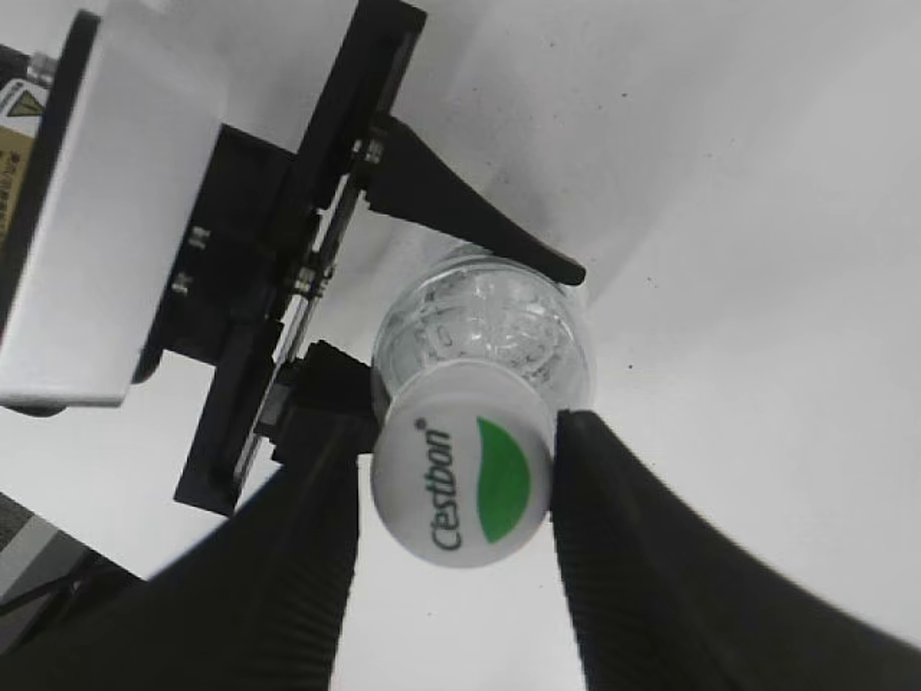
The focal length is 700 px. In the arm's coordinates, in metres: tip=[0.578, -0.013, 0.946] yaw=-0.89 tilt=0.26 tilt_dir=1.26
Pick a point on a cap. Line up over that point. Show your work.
Cap: pixel (464, 484)
Spot straight below the gripper: (457, 467)
Offset right in the picture ~ 0.003 m
Offset up in the picture ~ 0.000 m
Picture right, in the arm's axes = (cos(yaw), sin(yaw)) = (cos(-0.89), sin(-0.89)) = (0.629, -0.777)
Picture up, in the arm's axes = (-sin(yaw), cos(yaw)) = (0.777, 0.629)
Move = offset right * picture right + offset up * picture up = 0.003 * (0.629, -0.777) + 0.000 * (0.777, 0.629) = (0.002, -0.002) m
Goal = tip + move = (0.578, -0.013) + (0.002, -0.002) = (0.580, -0.015) m
Length of the move = sqrt(0.002**2 + (-0.002)**2) = 0.003 m
Lined up before the move (within 0.02 m)? 0.003 < 0.02, so yes
